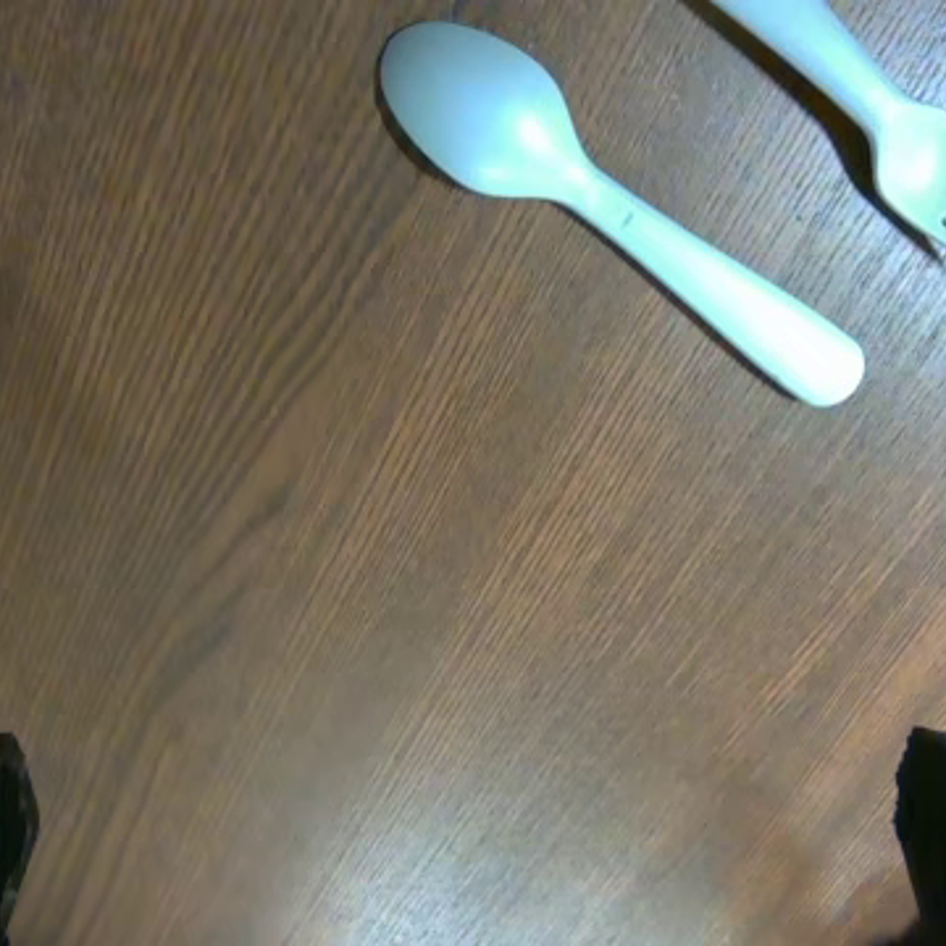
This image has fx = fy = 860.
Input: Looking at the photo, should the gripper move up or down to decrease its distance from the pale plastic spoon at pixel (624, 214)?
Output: up
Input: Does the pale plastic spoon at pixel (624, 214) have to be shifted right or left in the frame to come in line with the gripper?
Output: left
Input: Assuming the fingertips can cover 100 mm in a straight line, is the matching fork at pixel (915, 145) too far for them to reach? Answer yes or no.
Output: yes
